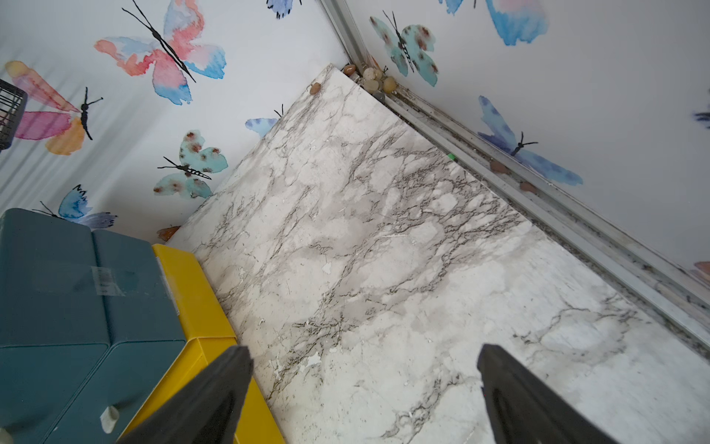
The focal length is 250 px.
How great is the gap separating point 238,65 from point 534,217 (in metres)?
0.487

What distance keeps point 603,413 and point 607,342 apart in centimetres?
5.1

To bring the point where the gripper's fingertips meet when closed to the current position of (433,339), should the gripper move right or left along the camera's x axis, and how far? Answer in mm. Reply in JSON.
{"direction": "right", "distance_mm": 80}

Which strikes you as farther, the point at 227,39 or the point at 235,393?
the point at 227,39

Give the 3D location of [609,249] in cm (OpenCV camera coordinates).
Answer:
(26.3, 2.8, 25.9)

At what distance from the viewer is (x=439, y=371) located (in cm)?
25.1

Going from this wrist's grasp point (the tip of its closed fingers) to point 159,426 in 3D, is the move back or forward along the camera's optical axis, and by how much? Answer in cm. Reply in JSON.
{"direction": "back", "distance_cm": 3.5}

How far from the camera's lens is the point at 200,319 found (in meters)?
0.345

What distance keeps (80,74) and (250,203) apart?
26.6cm

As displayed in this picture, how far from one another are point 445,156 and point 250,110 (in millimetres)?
372

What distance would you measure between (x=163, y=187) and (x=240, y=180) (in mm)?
149

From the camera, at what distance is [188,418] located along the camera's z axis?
66 millimetres

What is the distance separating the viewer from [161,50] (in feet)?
1.181

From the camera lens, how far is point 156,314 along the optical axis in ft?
0.986

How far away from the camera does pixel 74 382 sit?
9.29 inches

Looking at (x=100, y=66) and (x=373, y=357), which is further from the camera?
(x=100, y=66)

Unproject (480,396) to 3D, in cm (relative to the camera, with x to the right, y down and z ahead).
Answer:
(11.5, 15.3, 23.1)

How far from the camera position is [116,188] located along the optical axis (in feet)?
1.461

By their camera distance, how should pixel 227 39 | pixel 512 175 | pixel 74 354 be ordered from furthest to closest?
1. pixel 227 39
2. pixel 512 175
3. pixel 74 354

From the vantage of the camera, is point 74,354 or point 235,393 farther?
point 74,354

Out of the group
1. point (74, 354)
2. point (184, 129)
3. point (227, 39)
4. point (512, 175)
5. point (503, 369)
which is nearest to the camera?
point (503, 369)

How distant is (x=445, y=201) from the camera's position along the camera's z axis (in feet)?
0.995

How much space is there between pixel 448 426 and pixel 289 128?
1.563 ft

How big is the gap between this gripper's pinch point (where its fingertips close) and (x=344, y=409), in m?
0.235

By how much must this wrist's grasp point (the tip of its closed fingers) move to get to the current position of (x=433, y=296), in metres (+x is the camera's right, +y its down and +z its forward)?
(0.085, 0.028, 0.181)

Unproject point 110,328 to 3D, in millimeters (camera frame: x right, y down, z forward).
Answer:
(-252, 103, 254)

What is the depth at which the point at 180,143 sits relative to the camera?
0.453 m
